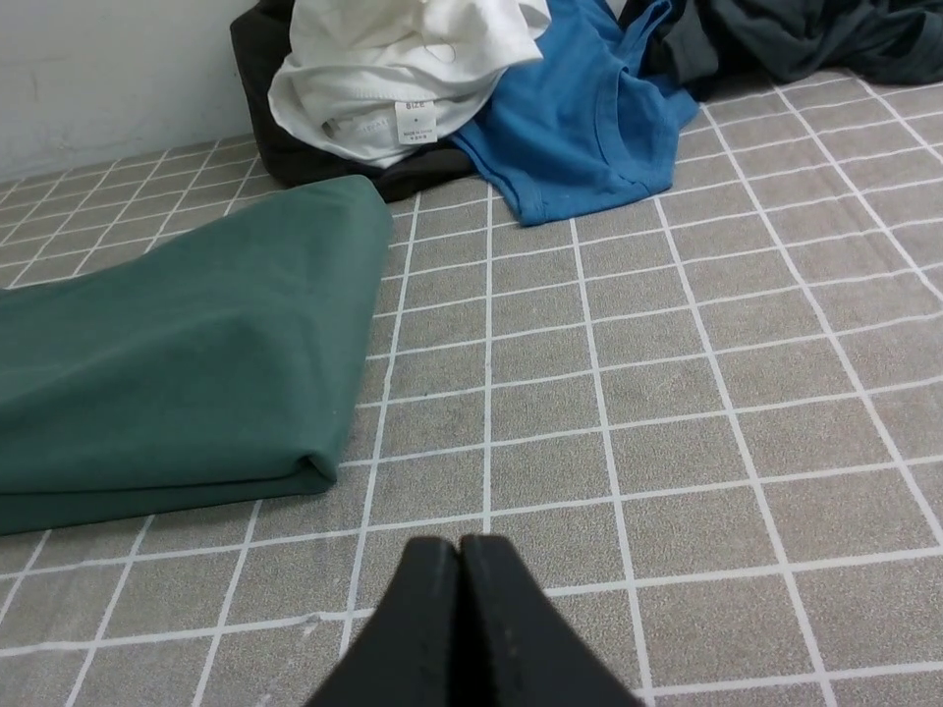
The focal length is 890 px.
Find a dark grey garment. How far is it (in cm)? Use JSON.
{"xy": [823, 33], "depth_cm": 57.1}
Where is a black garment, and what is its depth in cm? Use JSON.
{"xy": [294, 158], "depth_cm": 64.4}
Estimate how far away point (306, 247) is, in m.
0.473
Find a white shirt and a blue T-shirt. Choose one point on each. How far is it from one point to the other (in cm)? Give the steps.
White shirt: pixel (411, 57), depth ≈ 58.3 cm
Blue T-shirt: pixel (577, 129), depth ≈ 57.0 cm
Offset in the image plane ≈ 11.7 cm
Depth offset = 58.3 - 57.0 = 1.3 cm
Distance = √(offset in the image plane² + depth offset²) = √(11.7² + 1.3²) = 11.8 cm
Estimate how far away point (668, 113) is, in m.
0.550
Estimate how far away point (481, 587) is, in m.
0.098
